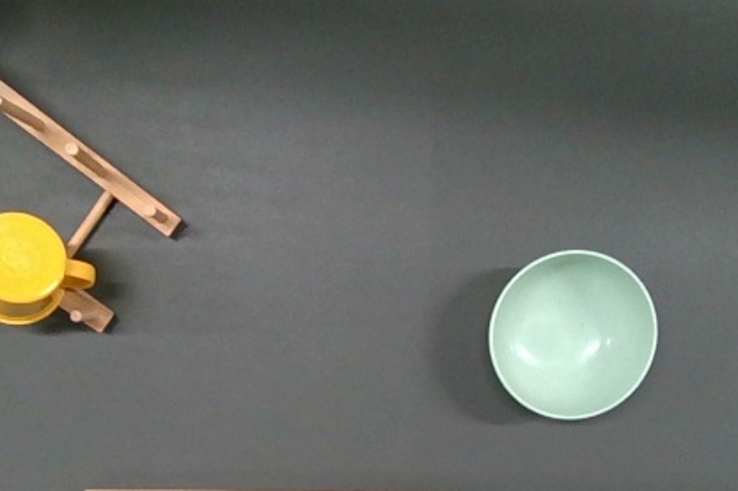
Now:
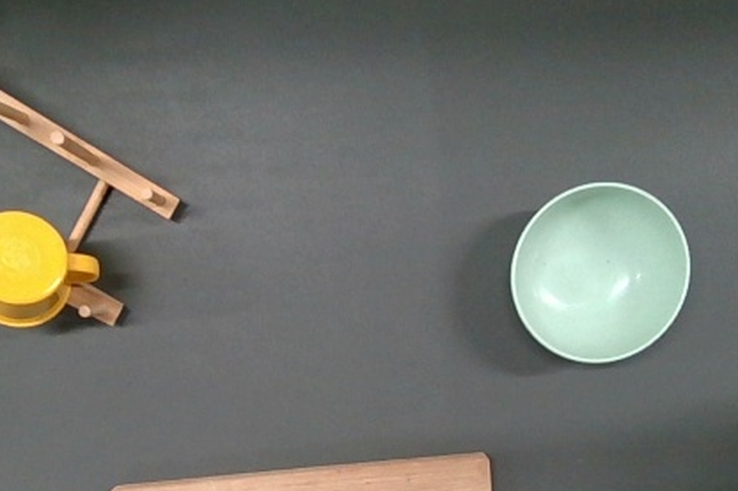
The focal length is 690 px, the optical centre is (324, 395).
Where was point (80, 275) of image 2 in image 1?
[76, 281]
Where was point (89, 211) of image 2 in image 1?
[91, 220]
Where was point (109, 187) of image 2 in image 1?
[113, 199]
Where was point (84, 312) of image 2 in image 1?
[75, 317]
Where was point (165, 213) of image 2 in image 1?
[165, 230]
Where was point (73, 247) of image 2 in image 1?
[72, 252]
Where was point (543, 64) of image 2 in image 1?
[539, 134]
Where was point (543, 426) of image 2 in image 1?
[506, 474]
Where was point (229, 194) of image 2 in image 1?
[229, 219]
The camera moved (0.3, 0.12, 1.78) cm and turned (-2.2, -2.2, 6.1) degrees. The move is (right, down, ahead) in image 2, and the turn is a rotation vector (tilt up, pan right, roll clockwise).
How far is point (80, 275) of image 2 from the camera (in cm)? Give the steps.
In image 1: (76, 281)
Lens distortion: small
Without the rotation = (76, 281) rotated by (2.2, 2.2, -6.1) degrees = (92, 281)
Parallax in x = 92 − 80 = 12 px
Pixels from centre = 92 − 324 = -232 px
Depth = (focal length × move right − pixels from centre × move ahead) / parallax = (690 × 0.3 − (-232) × 1.78) / 12 = (207 − (-412.96)) / 12 = 619.96 / 12 = 51.7 cm
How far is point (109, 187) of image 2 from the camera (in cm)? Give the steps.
In image 1: (113, 199)
Lens distortion: small
Without the rotation = (113, 199) rotated by (2.2, 2.2, -6.1) degrees = (119, 195)
Parallax in x = 119 − 109 = 10 px
Pixels from centre = 119 − 324 = -205 px
Depth = (focal length × move right − pixels from centre × move ahead) / parallax = (690 × 0.3 − (-205) × 1.78) / 10 = (207 − (-364.9)) / 10 = 571.9 / 10 = 57.2 cm
